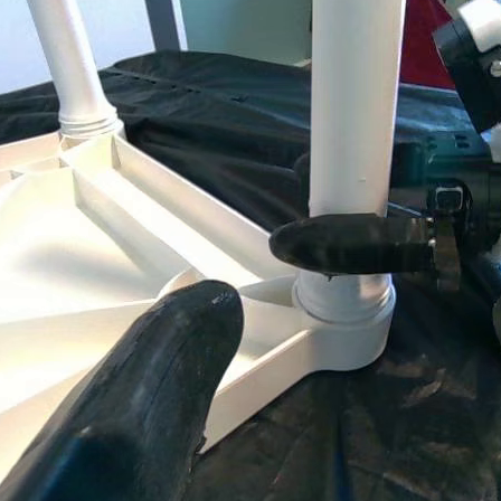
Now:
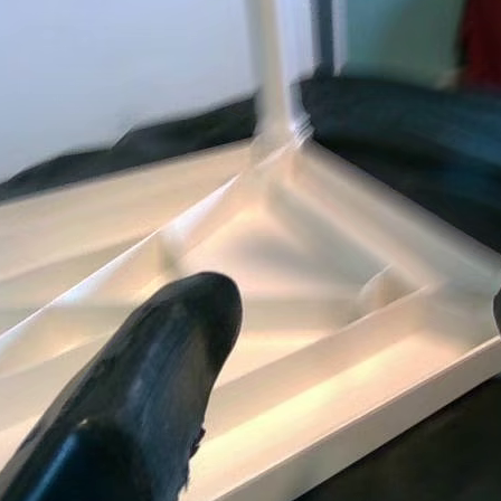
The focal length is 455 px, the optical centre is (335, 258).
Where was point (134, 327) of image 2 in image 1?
on the gripper
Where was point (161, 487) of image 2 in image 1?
on the gripper
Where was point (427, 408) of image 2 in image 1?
hidden
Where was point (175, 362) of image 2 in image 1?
on the gripper
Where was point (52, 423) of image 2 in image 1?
on the gripper
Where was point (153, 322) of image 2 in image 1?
on the gripper
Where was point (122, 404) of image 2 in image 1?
on the gripper
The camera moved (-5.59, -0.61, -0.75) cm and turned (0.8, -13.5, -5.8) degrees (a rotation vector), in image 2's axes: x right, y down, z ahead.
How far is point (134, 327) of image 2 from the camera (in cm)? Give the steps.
Match in image 1: it moves with the camera, so can't triangulate
Estimated depth ≈ 7.0 cm
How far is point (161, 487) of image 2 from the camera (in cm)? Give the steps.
Match in image 1: it moves with the camera, so can't triangulate
Estimated depth ≈ 6.7 cm
